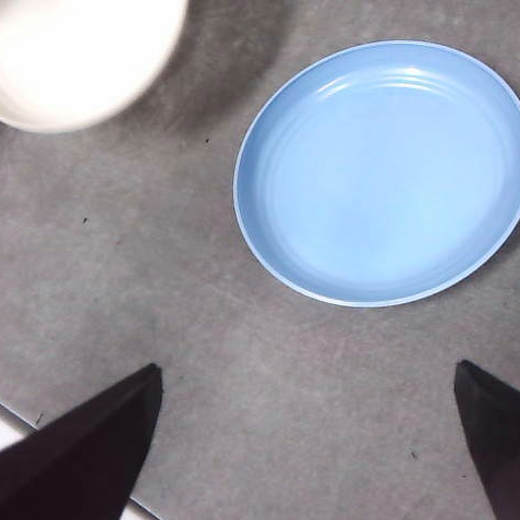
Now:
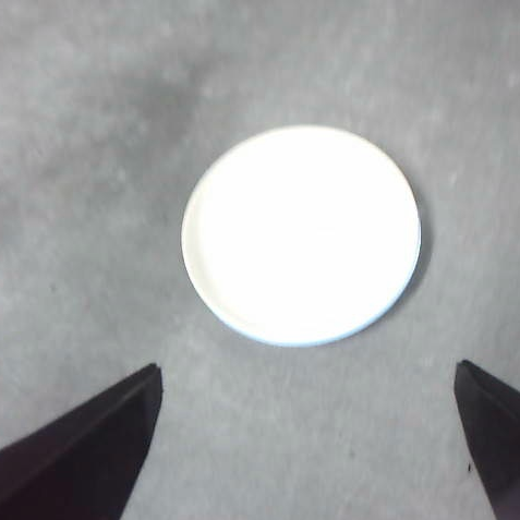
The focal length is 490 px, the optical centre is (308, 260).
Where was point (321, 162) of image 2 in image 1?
[398, 74]
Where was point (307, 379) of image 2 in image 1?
[364, 352]
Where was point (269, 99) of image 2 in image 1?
out of view
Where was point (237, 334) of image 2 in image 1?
[282, 289]
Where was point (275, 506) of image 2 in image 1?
[315, 503]
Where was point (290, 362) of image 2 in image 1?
[344, 329]
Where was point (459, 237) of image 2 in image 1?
out of view
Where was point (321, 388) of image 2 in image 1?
[380, 365]
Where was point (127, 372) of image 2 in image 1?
[157, 324]
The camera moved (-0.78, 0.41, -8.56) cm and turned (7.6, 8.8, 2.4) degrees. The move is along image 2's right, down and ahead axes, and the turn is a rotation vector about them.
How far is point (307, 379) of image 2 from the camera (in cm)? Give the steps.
Same point in image 1: (364, 352)
Lens distortion: small
Corrected for the turn = (364, 352) rotated by (-7.6, -8.8, -2.4) degrees = (294, 420)
Parallax in y = 420 - 379 = 41 px
Pixels from centre = 420 - 260 = 160 px
Depth = (focal length * move down - pixels from centre * move ahead) / parallax = (490 * 0.41 - 160 * (-8.56)) / 41 = (200.9 - (-1369.6)) / 41 = 1570.5 / 41 = 38.3 cm
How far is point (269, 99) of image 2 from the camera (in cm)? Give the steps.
Same point in image 1: out of view, so can't triangulate
Depth by eye ≈ 53.6 cm
